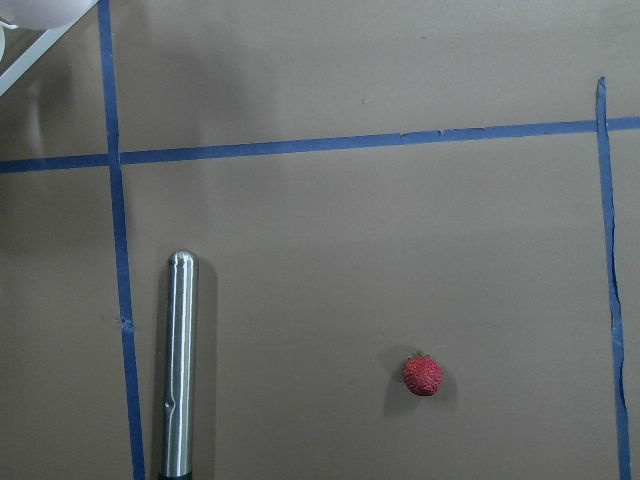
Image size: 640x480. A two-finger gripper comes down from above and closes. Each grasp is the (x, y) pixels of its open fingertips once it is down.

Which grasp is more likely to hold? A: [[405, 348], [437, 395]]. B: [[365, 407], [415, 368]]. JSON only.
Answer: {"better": "A", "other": "finger_hits_object"}

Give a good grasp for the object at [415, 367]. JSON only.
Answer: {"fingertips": [[395, 392], [445, 353]]}

